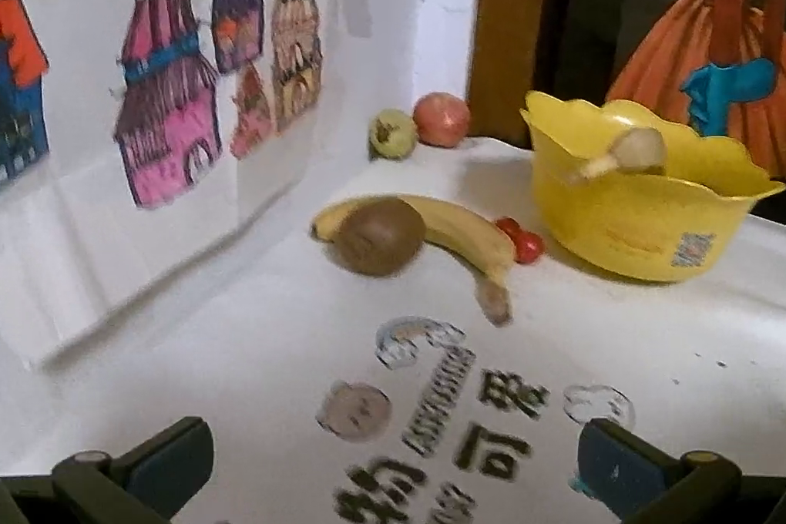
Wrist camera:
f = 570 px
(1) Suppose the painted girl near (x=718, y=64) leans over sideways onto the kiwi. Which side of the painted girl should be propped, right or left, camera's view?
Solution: left
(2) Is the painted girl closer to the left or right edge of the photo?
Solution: right
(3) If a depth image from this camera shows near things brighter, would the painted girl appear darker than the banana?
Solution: yes
